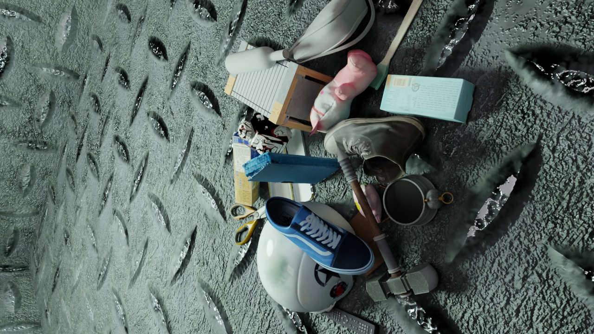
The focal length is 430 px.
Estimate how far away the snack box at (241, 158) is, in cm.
115.0
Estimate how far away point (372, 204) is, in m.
0.878
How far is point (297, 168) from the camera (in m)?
0.929
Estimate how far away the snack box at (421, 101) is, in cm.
83.7
